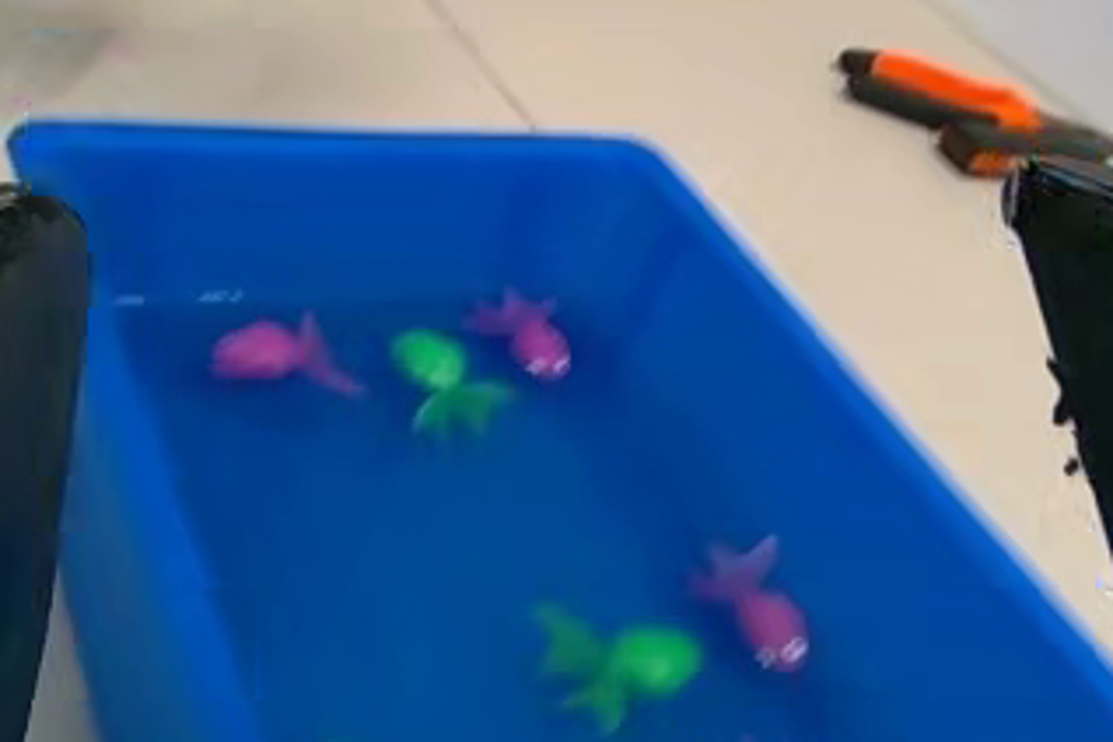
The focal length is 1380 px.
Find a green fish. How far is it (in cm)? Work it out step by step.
Position in the image: (645, 659)
Endpoints: (545, 663), (679, 688)
Size in the image = sqrt((679 - 545)^2 + (688 - 663)^2) = 136 px
Real size: about 3.2 cm
Depth = focal length * real size / size in the image = 1380 * 3.2 / 136 = 32.5 cm
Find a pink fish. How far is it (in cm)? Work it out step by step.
Position in the image: (771, 624)
Endpoints: (729, 551), (769, 667)
Size in the image = sqrt((769 - 729)^2 + (667 - 551)^2) = 123 px
Real size: about 3.2 cm
Depth = focal length * real size / size in the image = 1380 * 3.2 / 123 = 35.9 cm
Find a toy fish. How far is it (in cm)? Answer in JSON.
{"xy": [537, 344], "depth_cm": 40.5}
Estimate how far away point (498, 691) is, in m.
0.32
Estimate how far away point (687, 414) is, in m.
0.39
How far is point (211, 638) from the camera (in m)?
0.23
